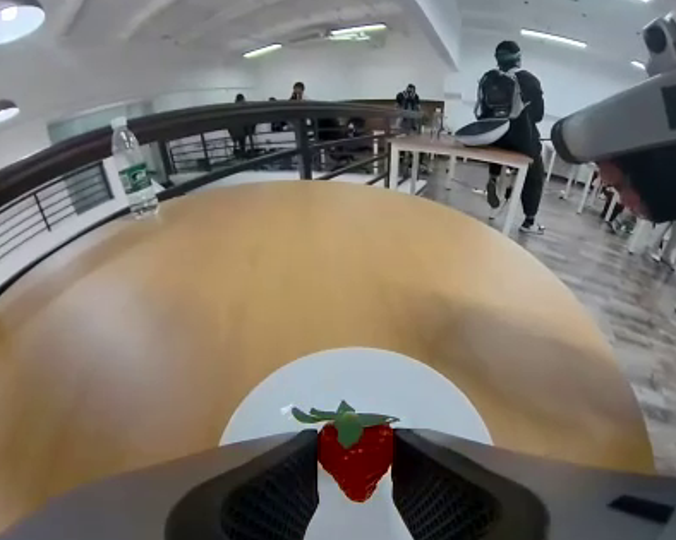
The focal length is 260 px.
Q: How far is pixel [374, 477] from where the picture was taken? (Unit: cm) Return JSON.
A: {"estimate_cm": 8}
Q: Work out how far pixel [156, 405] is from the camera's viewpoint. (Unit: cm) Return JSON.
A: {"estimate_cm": 15}
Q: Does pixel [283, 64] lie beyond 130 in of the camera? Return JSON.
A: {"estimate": true}
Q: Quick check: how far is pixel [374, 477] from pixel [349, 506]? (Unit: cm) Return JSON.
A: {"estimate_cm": 3}
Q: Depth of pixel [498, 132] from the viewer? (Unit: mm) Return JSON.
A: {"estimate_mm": 1520}
